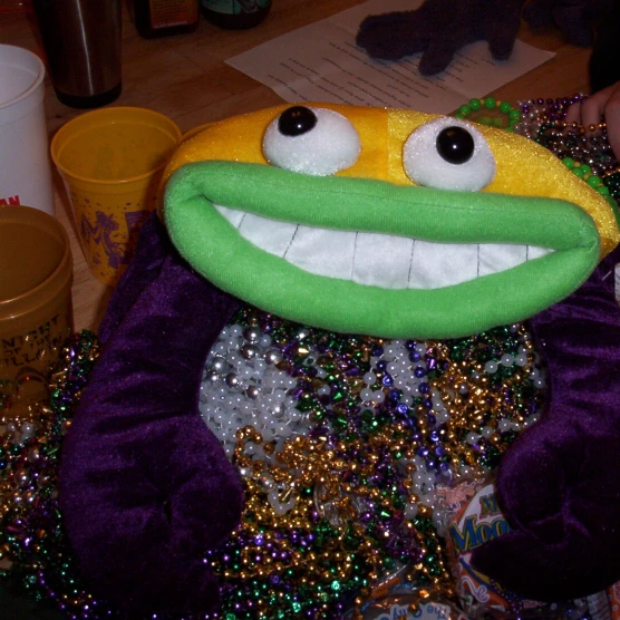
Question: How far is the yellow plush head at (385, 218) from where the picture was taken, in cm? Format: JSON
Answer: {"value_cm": 54.2}

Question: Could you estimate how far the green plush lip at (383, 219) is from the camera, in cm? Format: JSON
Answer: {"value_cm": 54.2}

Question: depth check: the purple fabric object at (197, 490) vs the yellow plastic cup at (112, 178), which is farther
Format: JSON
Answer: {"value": "yellow plastic cup"}

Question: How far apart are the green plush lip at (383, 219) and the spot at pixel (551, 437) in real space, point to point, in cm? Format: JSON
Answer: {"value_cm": 16.5}

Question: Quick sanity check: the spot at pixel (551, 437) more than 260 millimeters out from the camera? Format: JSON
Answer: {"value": true}

